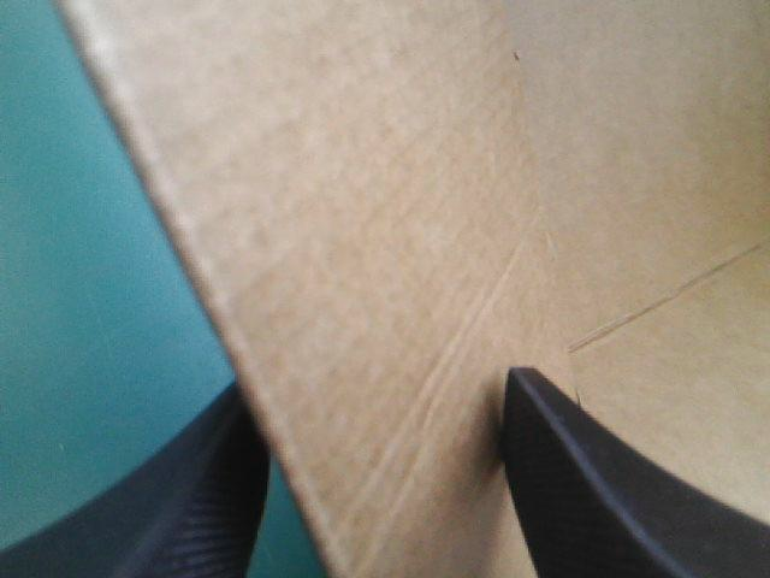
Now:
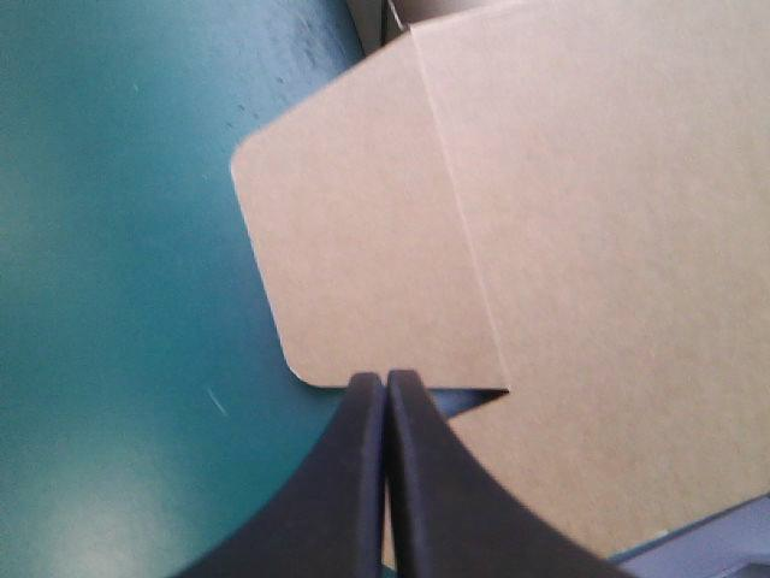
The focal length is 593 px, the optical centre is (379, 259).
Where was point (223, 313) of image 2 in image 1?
out of view
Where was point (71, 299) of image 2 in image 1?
out of view
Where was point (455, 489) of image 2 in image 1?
on the gripper
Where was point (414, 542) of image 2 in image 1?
on the gripper
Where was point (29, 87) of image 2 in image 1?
out of view
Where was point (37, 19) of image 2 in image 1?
out of view
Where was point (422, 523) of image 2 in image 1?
on the gripper
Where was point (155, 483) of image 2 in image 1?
out of view
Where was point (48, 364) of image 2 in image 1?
out of view
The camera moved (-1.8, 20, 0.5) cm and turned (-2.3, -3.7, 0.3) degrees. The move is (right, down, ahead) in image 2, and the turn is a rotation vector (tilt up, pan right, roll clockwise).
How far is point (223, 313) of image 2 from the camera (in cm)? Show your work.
Same point in image 1: out of view, so can't triangulate
Depth by eye ≈ 33.6 cm
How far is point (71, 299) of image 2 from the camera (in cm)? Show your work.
Same point in image 1: out of view, so can't triangulate
Depth by eye ≈ 33.5 cm
